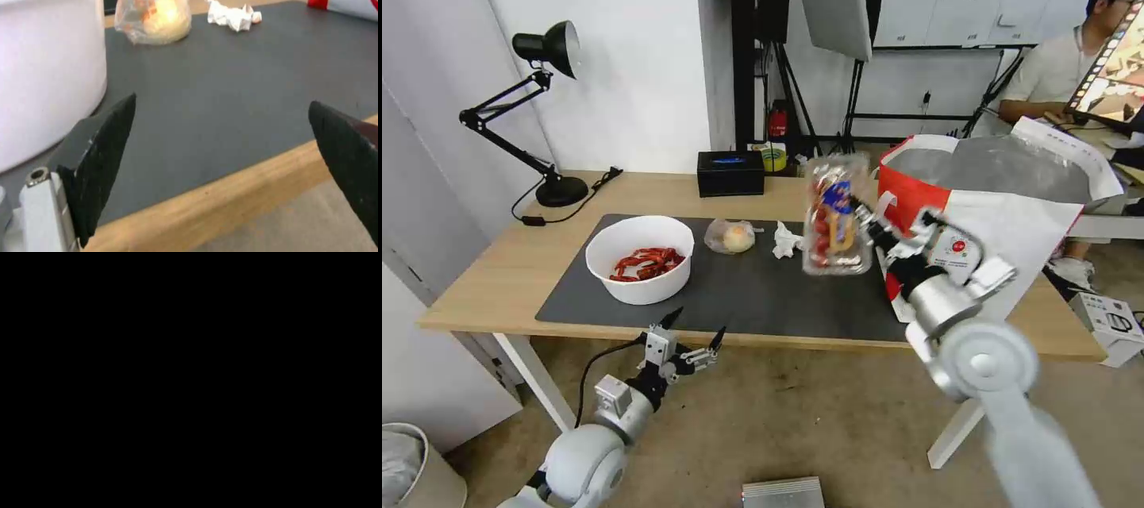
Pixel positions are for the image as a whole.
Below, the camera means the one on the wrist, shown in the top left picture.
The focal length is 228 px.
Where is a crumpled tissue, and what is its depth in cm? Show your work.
Position in the image: (233, 16)
Edges: (207, 13), (261, 20)
Size in the image = √((261 - 207)² + (20 - 13)²) = 54 px
Real size ≈ 10.7 cm
Distance = focal length · real size / size in the image = 228 · 10.7 / 54 = 45.2 cm
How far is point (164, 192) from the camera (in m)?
0.144
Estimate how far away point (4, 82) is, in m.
0.137
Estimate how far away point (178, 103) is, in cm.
22.6
